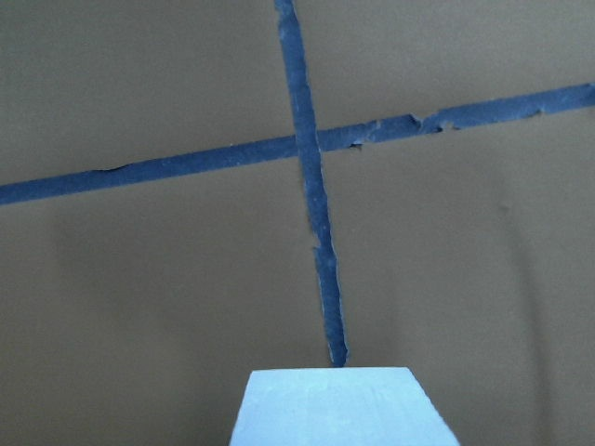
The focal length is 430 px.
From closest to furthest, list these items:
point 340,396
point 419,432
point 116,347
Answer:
point 419,432 < point 340,396 < point 116,347

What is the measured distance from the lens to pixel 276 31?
0.195 metres

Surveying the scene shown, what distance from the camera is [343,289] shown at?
195 mm

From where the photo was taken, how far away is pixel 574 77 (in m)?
0.179

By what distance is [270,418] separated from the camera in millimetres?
137

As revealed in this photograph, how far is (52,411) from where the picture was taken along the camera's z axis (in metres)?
0.216

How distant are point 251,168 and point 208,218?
3.1 cm

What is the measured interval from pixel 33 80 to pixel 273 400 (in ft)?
0.624

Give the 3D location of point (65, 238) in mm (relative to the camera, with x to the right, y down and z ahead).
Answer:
(-115, 8, 212)

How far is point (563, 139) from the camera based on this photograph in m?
0.180

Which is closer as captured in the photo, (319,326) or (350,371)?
(350,371)

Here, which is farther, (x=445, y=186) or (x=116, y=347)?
(x=116, y=347)

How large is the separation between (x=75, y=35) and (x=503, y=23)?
0.646 ft

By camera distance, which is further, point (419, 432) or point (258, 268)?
point (258, 268)

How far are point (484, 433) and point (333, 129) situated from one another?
0.150 meters

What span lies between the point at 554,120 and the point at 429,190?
5.9 centimetres

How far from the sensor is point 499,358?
7.35 inches

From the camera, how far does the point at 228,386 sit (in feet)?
0.667

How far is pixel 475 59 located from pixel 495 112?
0.080 ft

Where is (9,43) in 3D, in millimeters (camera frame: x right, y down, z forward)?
(-144, -89, 213)

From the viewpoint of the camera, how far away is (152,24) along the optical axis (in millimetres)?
203

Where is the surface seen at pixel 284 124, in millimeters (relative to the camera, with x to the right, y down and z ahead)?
(-7, -44, 196)

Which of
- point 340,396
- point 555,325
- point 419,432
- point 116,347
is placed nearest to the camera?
point 419,432
